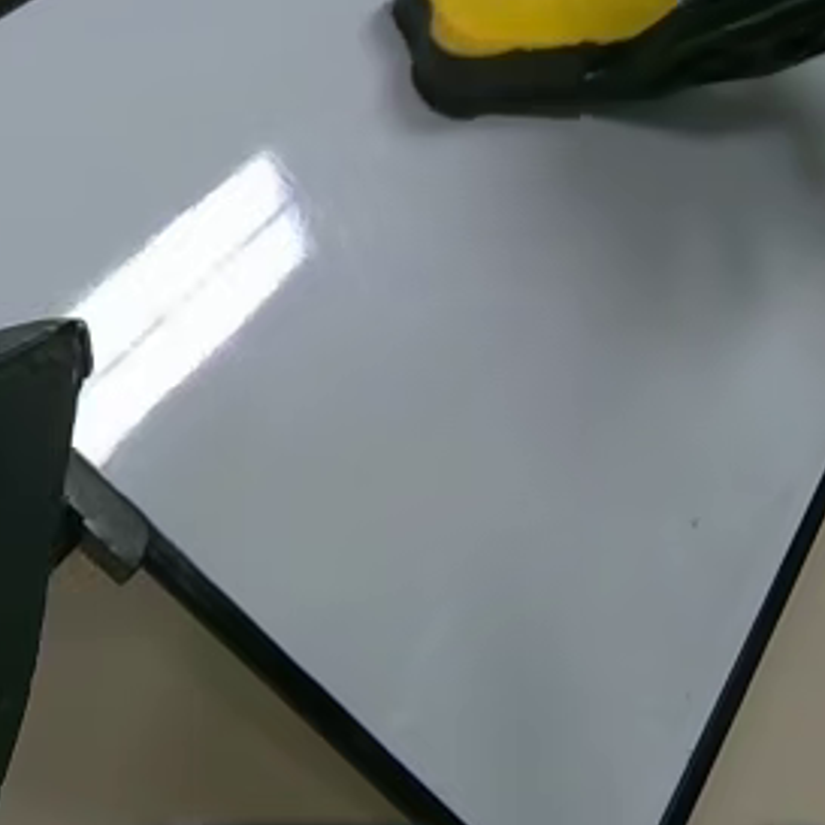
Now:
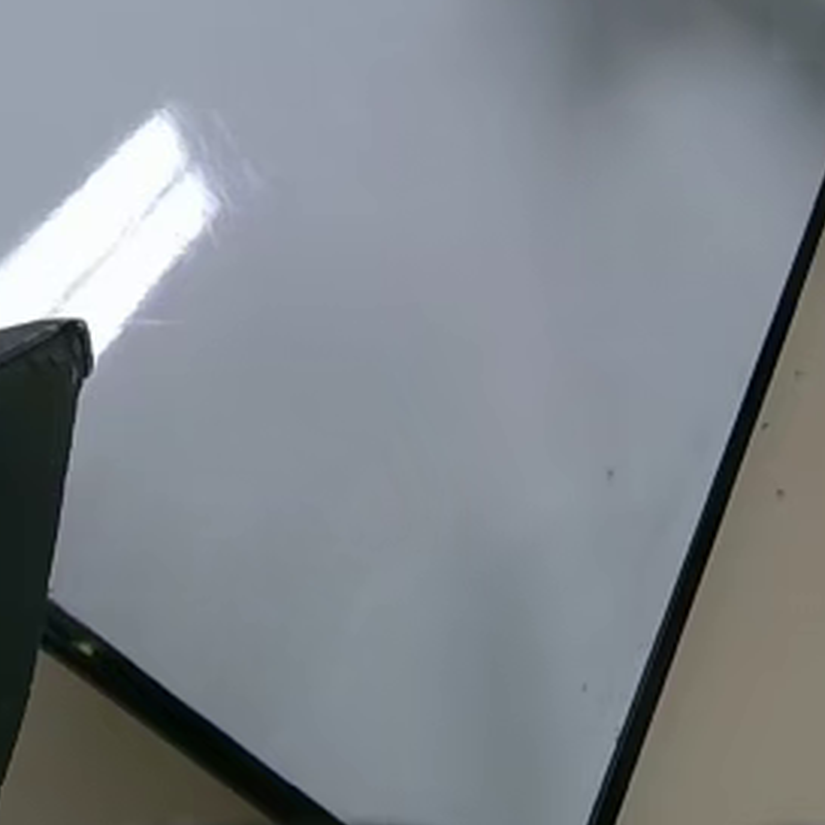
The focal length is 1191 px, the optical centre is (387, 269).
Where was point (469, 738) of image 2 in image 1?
[554, 741]
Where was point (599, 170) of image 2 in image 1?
[705, 243]
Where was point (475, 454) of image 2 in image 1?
[575, 488]
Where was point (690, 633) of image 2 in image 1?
[763, 674]
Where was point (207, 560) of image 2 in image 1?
[333, 554]
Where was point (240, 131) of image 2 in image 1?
[384, 182]
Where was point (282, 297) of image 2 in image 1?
[412, 331]
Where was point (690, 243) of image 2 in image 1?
[786, 316]
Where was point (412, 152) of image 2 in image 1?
[535, 213]
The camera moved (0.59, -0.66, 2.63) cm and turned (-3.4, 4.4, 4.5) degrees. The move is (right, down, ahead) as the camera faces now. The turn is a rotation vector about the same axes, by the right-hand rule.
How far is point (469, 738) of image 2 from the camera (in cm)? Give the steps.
Match in image 1: (554, 741)
Lens distortion: small
Without the rotation = (554, 741) rotated by (3.4, -4.4, -4.5) degrees = (492, 647)
Disparity in y = 647 - 738 = -91 px
Pixels from centre = 647 - 269 = 378 px
Depth = (focal length * move down - pixels from centre * move ahead) / disparity = (1191 * (-0.66) - 378 * 2.63) / (-91) = (-786.06 - 994.14) / (-91) = -1780.2 / (-91) = 19.6 cm
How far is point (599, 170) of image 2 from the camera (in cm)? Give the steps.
Match in image 1: (705, 243)
Lens distortion: small
Without the rotation = (705, 243) rotated by (3.4, -4.4, -4.5) degrees = (604, 152)
Disparity in y = 152 - 170 = -18 px
Pixels from centre = 152 - 269 = -117 px
Depth = (focal length * move down - pixels from centre * move ahead) / disparity = (1191 * (-0.66) - (-117) * 2.63) / (-18) = (-786.06 - (-307.71)) / (-18) = -478.35 / (-18) = 26.6 cm
